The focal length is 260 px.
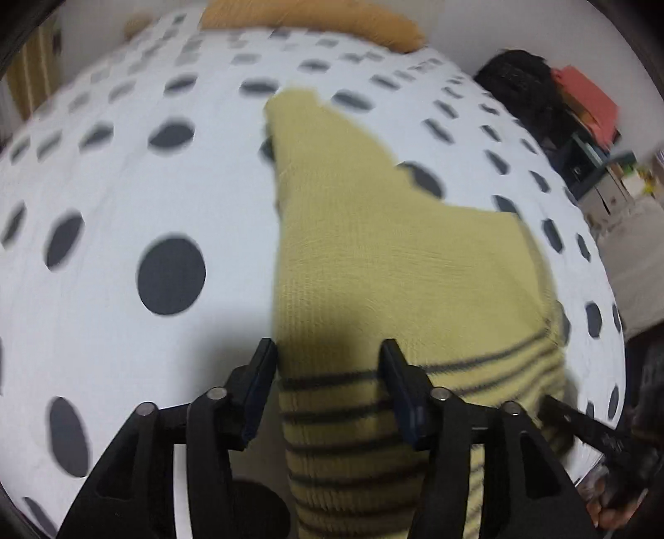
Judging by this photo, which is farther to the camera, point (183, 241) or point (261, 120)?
point (261, 120)

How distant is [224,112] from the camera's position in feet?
0.93

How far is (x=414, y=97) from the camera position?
1.402ft

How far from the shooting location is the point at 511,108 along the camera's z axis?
0.98 metres

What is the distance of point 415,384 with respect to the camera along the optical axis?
0.08 m

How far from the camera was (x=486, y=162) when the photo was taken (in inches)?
14.47

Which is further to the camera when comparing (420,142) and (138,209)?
(420,142)

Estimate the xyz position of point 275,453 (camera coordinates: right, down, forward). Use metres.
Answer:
(-0.031, 0.103, 0.122)

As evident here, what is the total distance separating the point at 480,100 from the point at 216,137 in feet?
2.73

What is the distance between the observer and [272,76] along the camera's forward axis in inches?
14.07

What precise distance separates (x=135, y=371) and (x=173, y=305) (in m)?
0.06

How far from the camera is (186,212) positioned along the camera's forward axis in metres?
0.21

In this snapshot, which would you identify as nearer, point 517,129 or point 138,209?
point 138,209

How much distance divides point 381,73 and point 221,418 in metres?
0.69

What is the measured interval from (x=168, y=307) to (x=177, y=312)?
1.0 centimetres

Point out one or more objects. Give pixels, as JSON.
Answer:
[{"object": "black bag", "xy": [518, 87]}, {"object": "orange pillow", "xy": [315, 20]}]

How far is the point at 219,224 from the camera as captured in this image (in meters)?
0.21

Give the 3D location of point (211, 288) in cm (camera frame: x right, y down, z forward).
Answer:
(-8.6, 0.8, 17.5)
